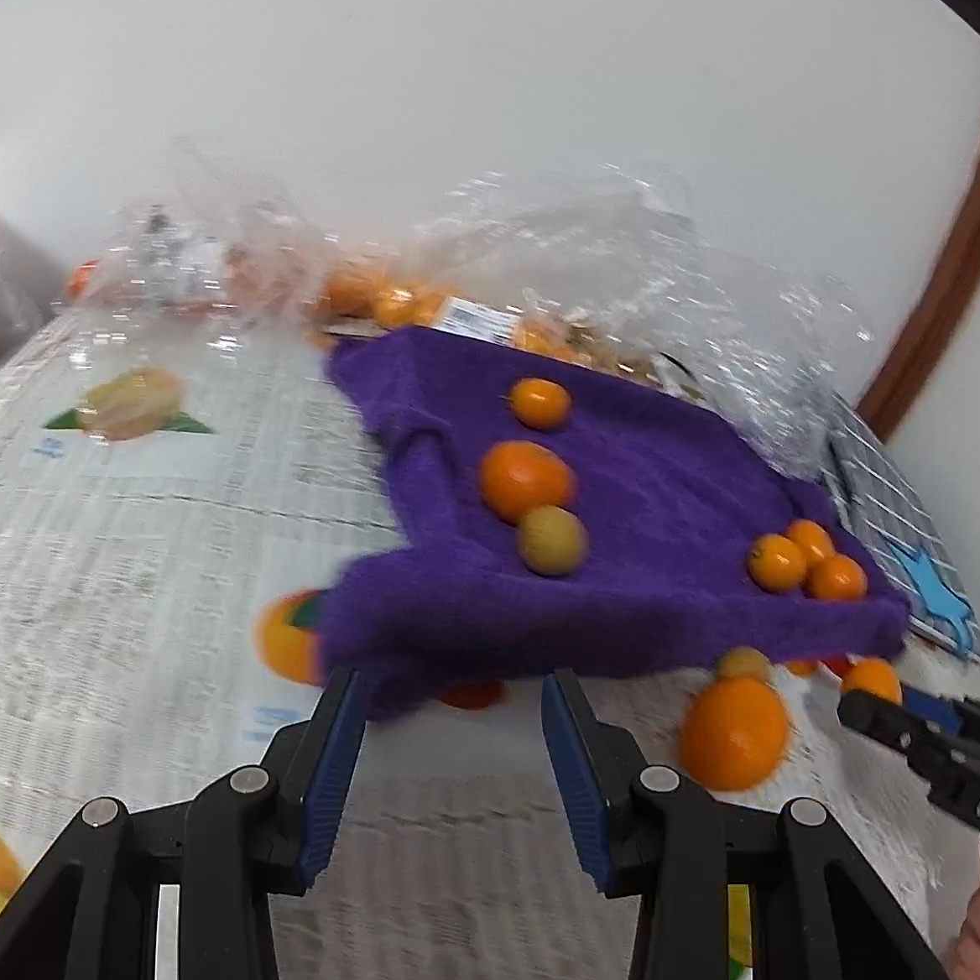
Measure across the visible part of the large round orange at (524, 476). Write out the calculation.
Actual size ≈ 3.9 cm
Endpoints: (481, 491), (564, 464)
Size in the image = √((564 − 481)² + (491 − 464)²) = 87 px
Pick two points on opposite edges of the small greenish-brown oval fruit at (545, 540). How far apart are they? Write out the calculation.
Actual size ≈ 2.8 cm
Endpoints: (518, 540), (586, 540)
Size in the image = 586 − 518 = 68 px
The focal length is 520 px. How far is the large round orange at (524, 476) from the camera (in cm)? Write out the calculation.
Distance from the camera = focal length × actual size / size in the image = 520 × 3.9 / 87 = 23.3 cm
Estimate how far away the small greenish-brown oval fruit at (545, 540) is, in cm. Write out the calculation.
Distance from the camera = focal length × actual size / size in the image = 520 × 2.8 / 68 = 21.4 cm
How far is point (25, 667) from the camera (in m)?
0.115
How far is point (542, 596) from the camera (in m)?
0.154
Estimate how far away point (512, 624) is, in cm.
15.2
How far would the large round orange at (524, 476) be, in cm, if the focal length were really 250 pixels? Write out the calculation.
Distance from the camera = focal length × actual size / size in the image = 250 × 3.9 / 87 = 11.2 cm
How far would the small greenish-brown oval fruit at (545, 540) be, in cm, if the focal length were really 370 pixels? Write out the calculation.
Distance from the camera = focal length × actual size / size in the image = 370 × 2.8 / 68 = 15.2 cm
